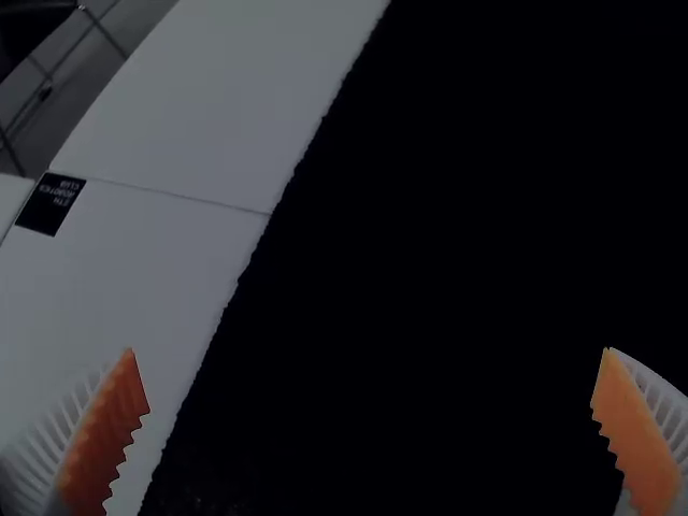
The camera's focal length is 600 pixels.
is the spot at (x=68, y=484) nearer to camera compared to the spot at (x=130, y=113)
yep
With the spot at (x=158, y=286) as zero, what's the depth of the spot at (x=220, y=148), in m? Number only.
0.05
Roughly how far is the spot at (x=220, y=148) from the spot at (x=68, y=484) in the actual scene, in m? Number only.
0.31
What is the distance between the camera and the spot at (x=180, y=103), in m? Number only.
0.39
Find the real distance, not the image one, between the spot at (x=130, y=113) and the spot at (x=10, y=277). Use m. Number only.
0.15
